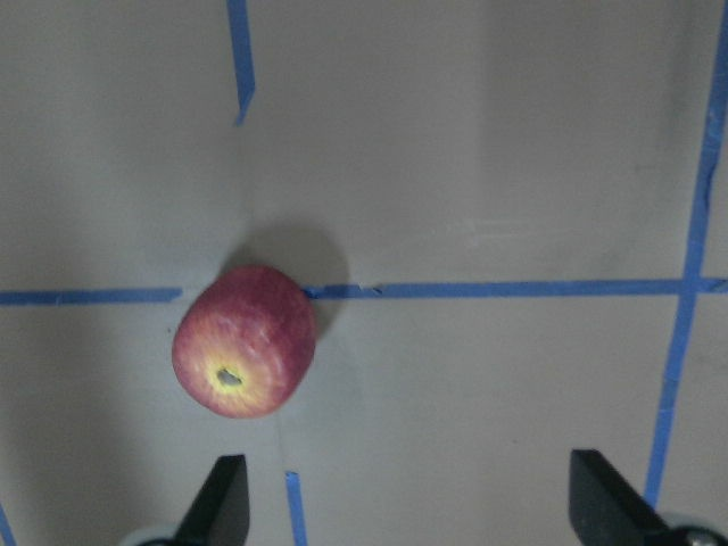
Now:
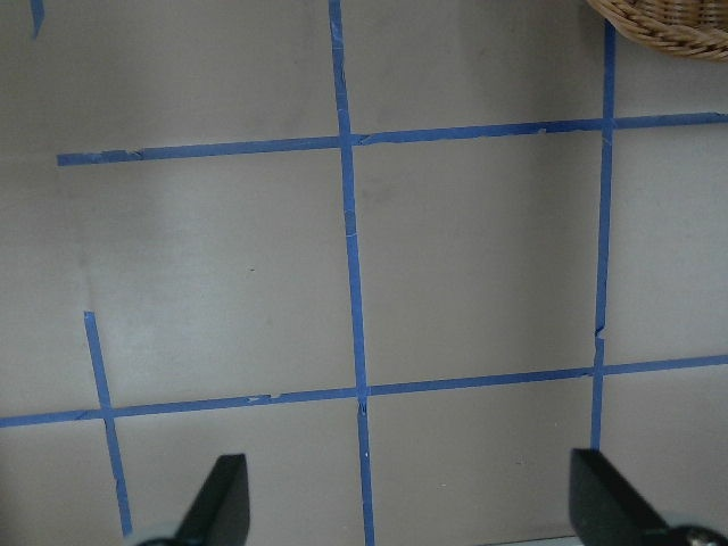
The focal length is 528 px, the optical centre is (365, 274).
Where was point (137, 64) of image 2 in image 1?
[388, 169]
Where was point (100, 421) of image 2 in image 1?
out of view
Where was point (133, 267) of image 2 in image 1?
[353, 428]
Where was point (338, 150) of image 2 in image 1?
[675, 298]
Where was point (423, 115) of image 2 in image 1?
out of view
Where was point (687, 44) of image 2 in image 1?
out of view
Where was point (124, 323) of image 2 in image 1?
[334, 489]
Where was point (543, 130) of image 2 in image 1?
out of view
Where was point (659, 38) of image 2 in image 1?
out of view
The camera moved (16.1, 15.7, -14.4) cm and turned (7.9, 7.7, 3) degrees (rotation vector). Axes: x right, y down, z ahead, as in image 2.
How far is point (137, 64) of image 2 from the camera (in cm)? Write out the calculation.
Same point in image 1: (388, 169)
Lens distortion: small
With the camera's turn undone = (388, 169) rotated by (-7.9, -7.7, -3) degrees = (313, 244)
Parallax in y = 244 - 64 = 180 px
Pixels from centre = 244 - 274 = -30 px
Depth = (focal length * move down - pixels from centre * move ahead) / parallax = (528 * 15.7 - (-30) * (-14.4)) / 180 = (8289.6 - 432) / 180 = 7857.6 / 180 = 43.7 cm
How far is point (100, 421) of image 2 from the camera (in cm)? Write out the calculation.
Same point in image 1: out of view, so can't triangulate
Depth ≈ 50.4 cm
